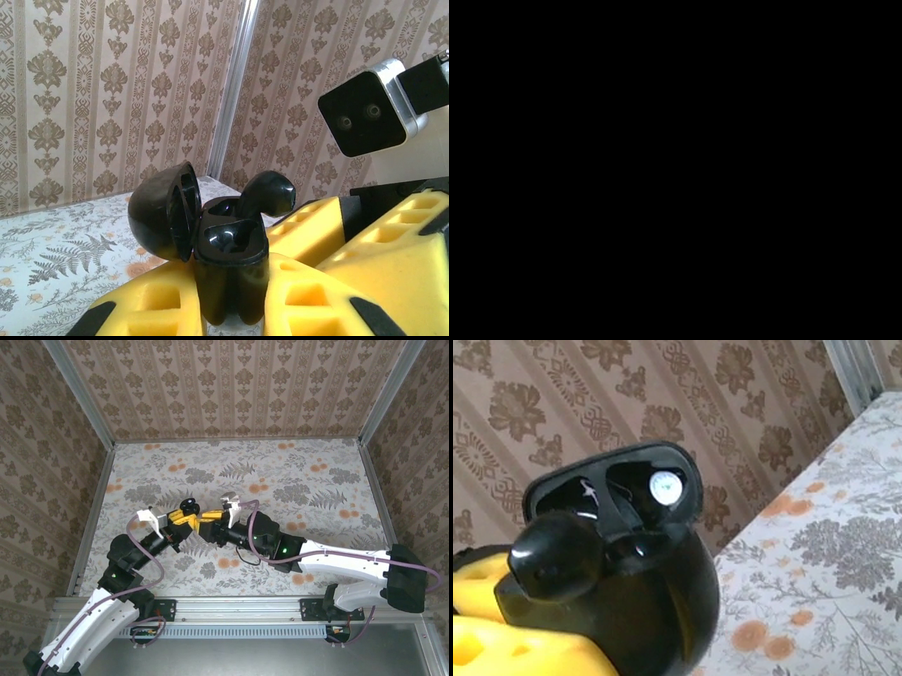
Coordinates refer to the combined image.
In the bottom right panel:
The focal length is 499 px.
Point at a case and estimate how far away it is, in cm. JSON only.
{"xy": [652, 607], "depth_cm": 8.7}
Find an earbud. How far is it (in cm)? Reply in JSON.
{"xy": [556, 556], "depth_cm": 8.1}
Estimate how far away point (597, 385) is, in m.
0.62
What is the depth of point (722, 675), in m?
0.49
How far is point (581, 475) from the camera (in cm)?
11.1
